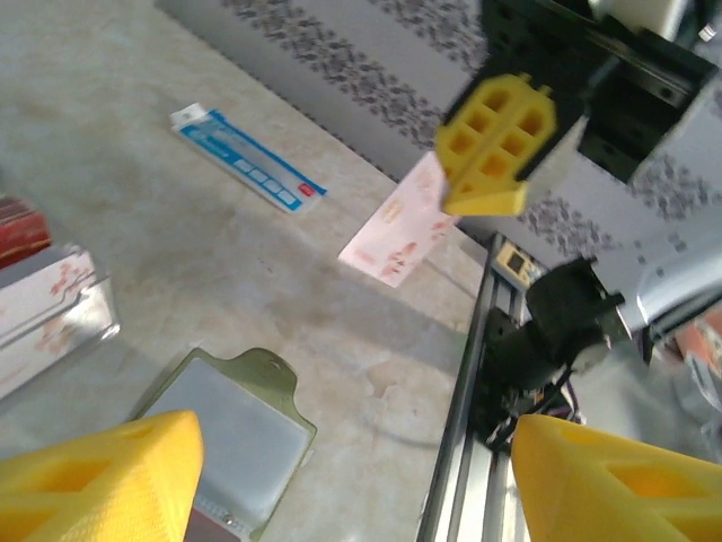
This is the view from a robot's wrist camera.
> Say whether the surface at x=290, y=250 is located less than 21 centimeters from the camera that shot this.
no
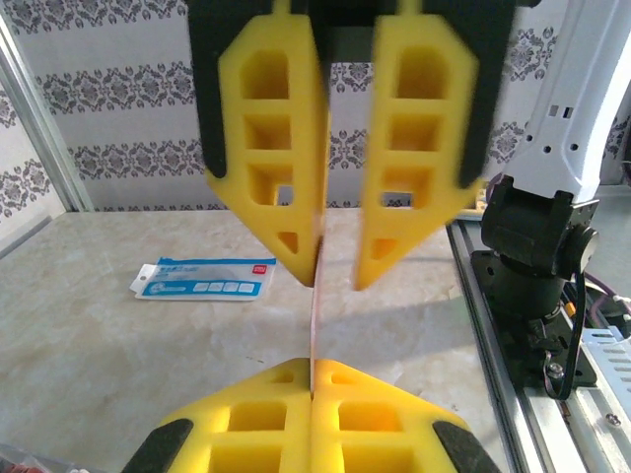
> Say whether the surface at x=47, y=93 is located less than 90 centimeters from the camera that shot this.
yes
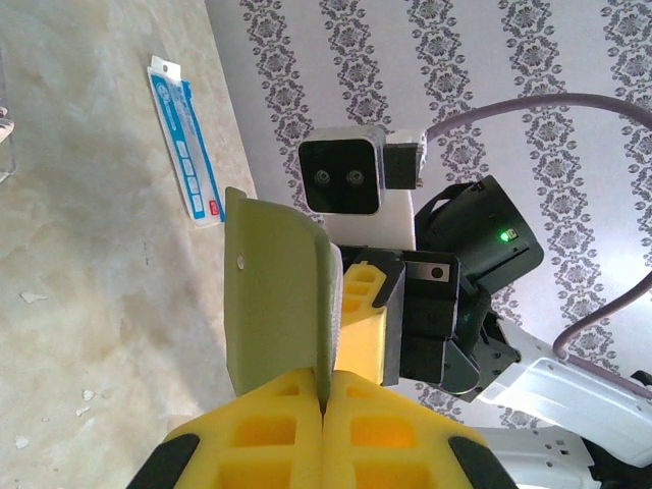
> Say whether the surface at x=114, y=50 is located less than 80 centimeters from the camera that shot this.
yes
